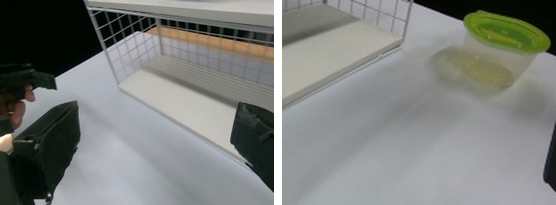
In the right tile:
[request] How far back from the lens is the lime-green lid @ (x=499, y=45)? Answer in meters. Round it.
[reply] 0.37 m.
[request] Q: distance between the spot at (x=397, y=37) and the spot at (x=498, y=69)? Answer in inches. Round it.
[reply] Roughly 5 in.
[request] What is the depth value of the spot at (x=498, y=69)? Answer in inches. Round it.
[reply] 16 in, roughly.
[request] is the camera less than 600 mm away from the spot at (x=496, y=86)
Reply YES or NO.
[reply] YES
